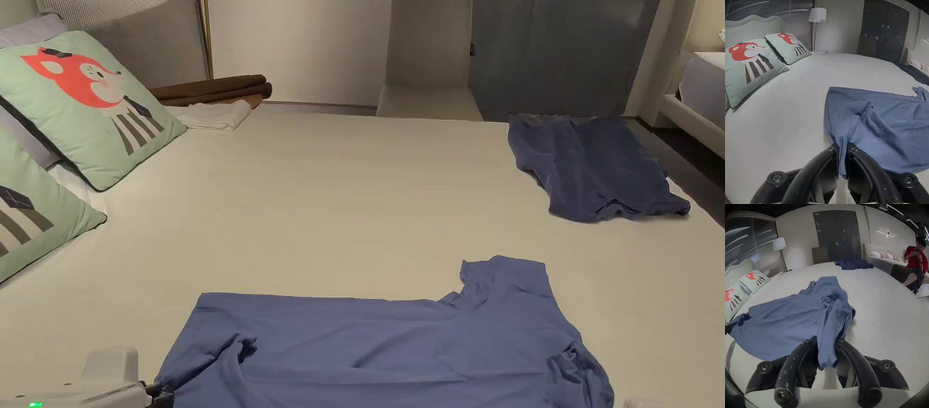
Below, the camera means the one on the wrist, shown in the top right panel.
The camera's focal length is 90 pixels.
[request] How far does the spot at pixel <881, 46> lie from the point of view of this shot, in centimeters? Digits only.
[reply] 195
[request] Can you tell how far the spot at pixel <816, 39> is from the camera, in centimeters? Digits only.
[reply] 215
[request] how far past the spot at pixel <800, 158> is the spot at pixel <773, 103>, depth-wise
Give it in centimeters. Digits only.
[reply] 14
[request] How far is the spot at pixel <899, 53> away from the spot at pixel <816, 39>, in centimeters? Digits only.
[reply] 259
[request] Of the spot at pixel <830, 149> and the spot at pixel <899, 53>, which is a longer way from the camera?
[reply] spot at pixel <899, 53>
